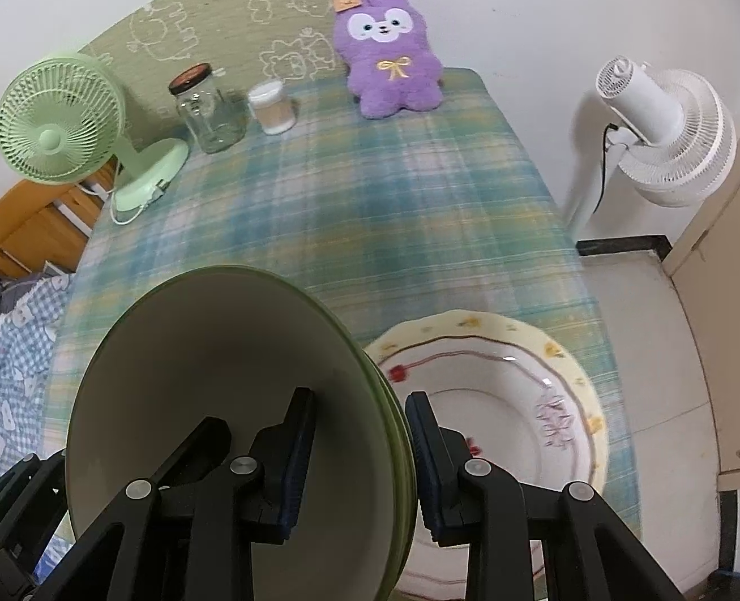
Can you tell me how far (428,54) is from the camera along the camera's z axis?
400mm

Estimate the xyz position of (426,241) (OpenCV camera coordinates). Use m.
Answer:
(0.055, -0.057, 0.335)

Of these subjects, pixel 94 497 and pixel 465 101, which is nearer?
pixel 94 497

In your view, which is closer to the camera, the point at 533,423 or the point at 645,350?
the point at 533,423

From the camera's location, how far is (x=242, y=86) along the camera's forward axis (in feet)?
1.680

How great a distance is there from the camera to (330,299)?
1.059ft

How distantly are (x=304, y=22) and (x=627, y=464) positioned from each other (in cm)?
69.3

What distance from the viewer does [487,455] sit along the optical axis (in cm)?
21.3

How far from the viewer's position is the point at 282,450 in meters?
0.081

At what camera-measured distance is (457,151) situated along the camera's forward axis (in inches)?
15.46

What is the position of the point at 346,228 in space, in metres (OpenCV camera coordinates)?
(-0.025, -0.075, 0.360)

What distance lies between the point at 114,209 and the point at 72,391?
0.328 m

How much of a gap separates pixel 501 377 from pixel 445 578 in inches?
5.50

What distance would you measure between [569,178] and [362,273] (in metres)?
0.730

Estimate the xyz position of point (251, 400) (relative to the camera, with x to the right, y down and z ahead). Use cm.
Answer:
(-4.6, 3.9, 12.7)

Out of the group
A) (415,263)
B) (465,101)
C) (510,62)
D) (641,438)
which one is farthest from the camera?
(641,438)

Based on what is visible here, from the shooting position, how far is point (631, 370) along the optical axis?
2.893ft

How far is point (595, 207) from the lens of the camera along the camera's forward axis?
24.32 inches

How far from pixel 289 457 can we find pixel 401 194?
335 mm

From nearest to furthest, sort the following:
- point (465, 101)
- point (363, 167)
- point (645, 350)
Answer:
point (363, 167)
point (465, 101)
point (645, 350)

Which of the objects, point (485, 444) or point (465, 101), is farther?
point (465, 101)

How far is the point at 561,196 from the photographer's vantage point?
2.662 feet

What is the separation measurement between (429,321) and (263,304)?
170 mm
